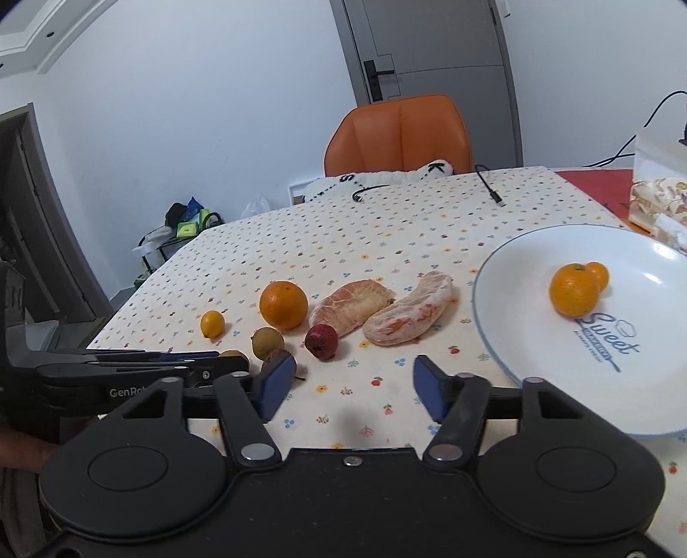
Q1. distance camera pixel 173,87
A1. 5 ft

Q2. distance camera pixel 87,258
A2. 7 ft

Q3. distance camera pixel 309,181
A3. 6 ft

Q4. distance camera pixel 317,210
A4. 2 ft

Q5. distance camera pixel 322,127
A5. 5 ft

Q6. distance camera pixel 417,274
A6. 1 ft

